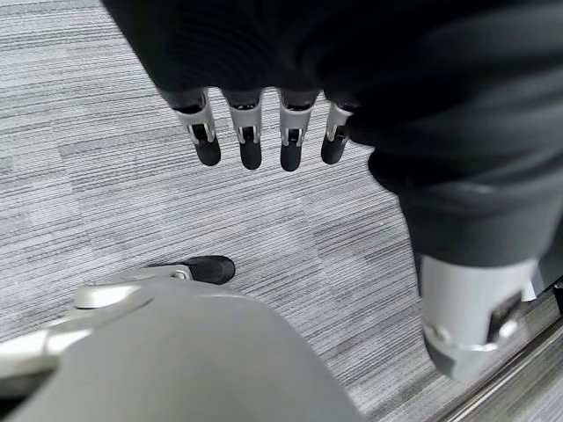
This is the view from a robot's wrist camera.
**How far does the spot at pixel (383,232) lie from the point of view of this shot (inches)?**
30.4in.

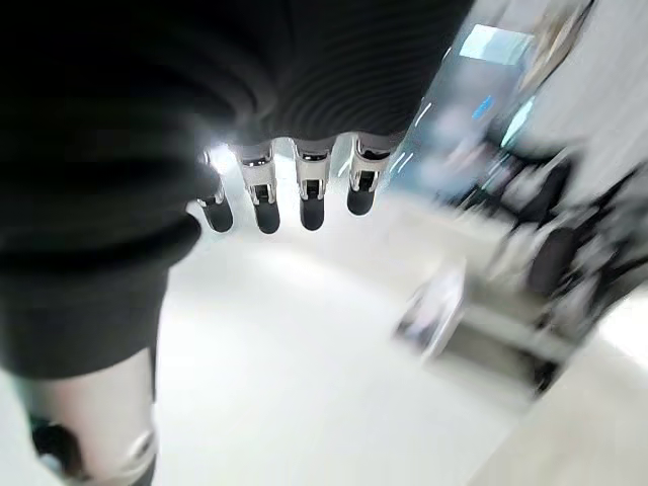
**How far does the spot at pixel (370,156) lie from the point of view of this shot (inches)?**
5.3in.

